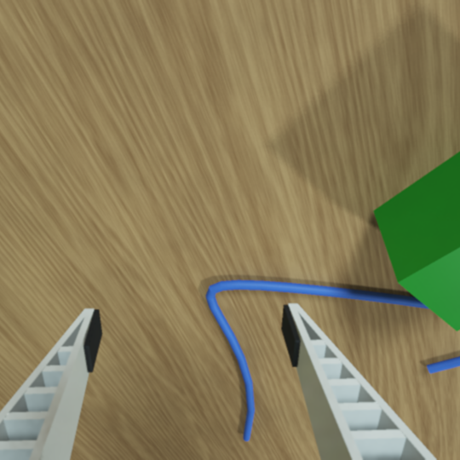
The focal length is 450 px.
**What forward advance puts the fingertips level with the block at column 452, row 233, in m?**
0.048 m or so.

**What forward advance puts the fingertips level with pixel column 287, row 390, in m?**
0.130 m or so.

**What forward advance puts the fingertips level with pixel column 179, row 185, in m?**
0.104 m or so.

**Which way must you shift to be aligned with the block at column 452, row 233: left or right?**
I'd say right.

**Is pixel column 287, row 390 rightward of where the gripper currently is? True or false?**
true

